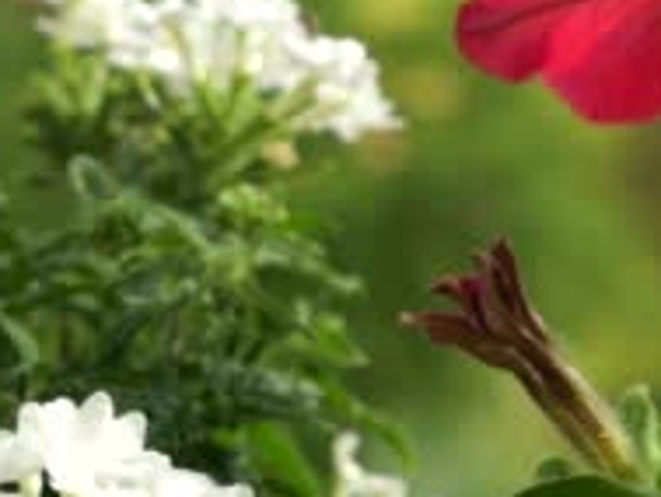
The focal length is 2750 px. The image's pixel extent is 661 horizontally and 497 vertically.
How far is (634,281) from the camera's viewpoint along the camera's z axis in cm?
893

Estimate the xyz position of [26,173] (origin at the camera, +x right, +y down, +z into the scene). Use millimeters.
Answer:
(-64, -16, 579)

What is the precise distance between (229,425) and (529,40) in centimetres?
11

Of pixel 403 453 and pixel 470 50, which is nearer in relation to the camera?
pixel 470 50

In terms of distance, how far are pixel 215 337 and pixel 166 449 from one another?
5 cm

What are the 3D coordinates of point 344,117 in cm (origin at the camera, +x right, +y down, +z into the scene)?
(0, -3, 57)

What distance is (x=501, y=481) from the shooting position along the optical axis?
7.85ft

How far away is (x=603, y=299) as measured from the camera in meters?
8.71

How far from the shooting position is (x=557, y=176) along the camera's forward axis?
341 inches

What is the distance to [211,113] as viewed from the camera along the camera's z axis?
0.56m

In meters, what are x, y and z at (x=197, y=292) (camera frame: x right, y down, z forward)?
(-0.02, 0.01, 0.51)

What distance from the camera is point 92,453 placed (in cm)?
43

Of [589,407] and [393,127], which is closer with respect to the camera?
[589,407]

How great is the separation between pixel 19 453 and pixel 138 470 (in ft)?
0.06

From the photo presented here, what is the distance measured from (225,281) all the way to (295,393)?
0.08 feet

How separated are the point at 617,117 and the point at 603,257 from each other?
8242 mm

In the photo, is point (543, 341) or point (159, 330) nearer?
point (543, 341)

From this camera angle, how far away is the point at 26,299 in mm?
517

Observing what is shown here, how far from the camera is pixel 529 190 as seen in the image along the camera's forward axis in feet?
28.0

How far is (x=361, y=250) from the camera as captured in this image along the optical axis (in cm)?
815

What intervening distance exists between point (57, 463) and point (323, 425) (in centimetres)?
11
